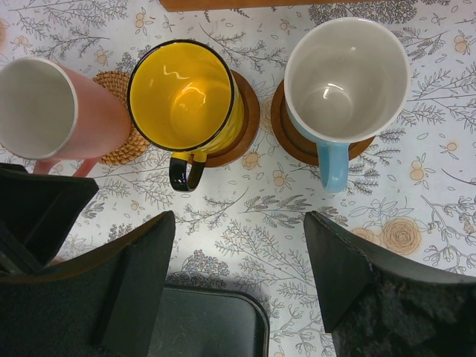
### Tell me: right or left, which direction moves the gripper away from the blue cup at pixel (347, 72)? Format: JSON
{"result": "left"}

### Is the pink cup at pixel (58, 115) farther than 10 cm from the gripper's fingertips by straight-line distance? Format: JSON
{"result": true}

### Keeping the blue cup at pixel (347, 72) where it is, which way must the woven coaster at pixel (114, 81) be moved to reach it, right or left? Format: JSON
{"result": "right"}

